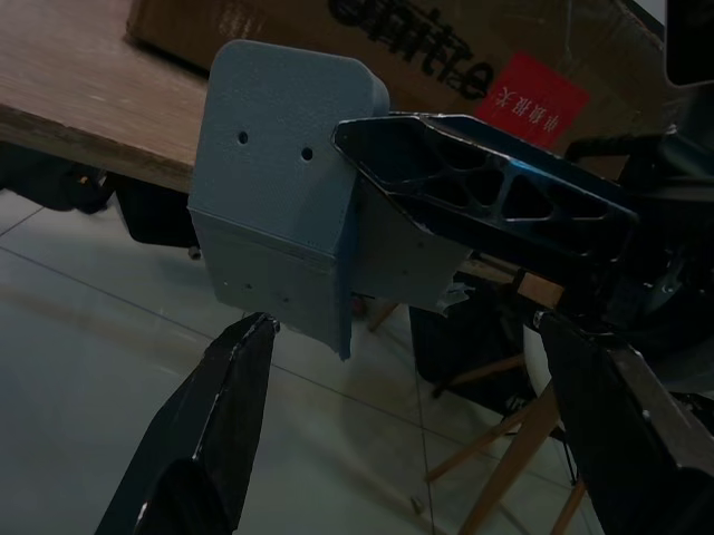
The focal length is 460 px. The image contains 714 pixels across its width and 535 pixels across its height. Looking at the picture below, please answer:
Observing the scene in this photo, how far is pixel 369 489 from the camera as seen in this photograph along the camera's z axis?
3.285 feet

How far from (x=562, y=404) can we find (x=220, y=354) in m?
0.072

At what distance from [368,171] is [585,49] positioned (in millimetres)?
340

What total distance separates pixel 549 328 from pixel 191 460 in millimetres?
77

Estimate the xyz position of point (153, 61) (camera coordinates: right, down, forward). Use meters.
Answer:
(-0.131, -0.128, 0.284)

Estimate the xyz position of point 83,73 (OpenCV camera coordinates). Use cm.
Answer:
(-14.4, -9.9, 23.4)

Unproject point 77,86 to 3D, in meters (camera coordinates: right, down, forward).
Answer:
(-0.141, -0.088, 0.223)

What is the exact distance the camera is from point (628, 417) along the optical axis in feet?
0.237

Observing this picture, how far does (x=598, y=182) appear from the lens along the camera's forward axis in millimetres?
111

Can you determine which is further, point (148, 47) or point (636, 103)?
point (636, 103)

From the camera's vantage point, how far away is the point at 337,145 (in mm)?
124

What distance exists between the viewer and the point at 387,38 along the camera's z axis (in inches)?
12.60

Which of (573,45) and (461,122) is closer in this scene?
(461,122)

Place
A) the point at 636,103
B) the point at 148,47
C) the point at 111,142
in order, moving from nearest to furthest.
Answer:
the point at 111,142 < the point at 148,47 < the point at 636,103

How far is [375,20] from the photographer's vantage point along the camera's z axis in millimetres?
310

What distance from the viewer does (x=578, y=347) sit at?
8.9cm

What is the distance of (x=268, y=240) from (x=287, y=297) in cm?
3.1

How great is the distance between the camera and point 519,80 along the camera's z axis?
371mm

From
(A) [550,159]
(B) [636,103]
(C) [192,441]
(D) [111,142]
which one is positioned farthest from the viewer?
(B) [636,103]

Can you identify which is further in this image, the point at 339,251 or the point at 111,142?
the point at 111,142

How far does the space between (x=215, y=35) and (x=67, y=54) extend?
90 millimetres

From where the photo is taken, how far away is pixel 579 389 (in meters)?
0.088

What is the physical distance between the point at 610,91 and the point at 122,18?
39.6 cm
